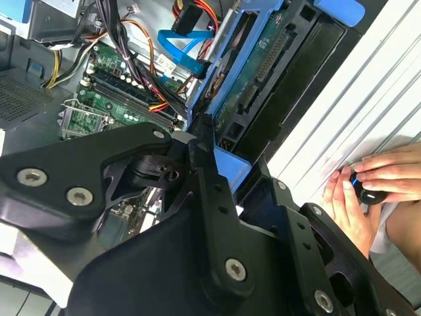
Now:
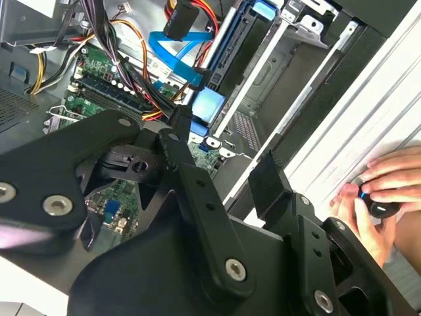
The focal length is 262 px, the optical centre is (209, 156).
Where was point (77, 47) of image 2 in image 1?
[89, 44]
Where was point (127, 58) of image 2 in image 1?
[136, 54]
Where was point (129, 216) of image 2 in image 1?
[135, 204]
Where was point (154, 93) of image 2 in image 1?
[161, 87]
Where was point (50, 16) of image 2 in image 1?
[74, 15]
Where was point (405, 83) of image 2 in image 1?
[391, 79]
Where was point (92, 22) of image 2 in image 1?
[106, 22]
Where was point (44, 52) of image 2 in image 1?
[60, 50]
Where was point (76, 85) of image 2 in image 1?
[88, 79]
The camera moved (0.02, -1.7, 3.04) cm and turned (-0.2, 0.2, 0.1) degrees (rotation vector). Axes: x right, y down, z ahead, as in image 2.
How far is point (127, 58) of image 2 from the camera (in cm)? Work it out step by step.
Match in image 1: (136, 54)
Lens distortion: small
Without the rotation = (136, 54) rotated by (0.2, -0.2, -0.1) degrees = (135, 53)
Parallax in x = 135 - 127 = 8 px, too small to triangulate
Depth by eye ~ 29.0 cm
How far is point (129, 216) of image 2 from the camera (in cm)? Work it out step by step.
Match in image 1: (135, 204)
Lens distortion: small
Without the rotation = (135, 204) rotated by (0.2, -0.2, -0.1) degrees = (134, 203)
Parallax in y = 203 - 216 = -13 px
Pixels from centre = 203 - 156 = 47 px
Depth = (focal length * move down - pixels from centre * move ahead) / parallax = (262 * (-1.7) - 47 * 3.04) / (-13) = (-445.4 - 142.88) / (-13) = -588.28 / (-13) = 45.3 cm
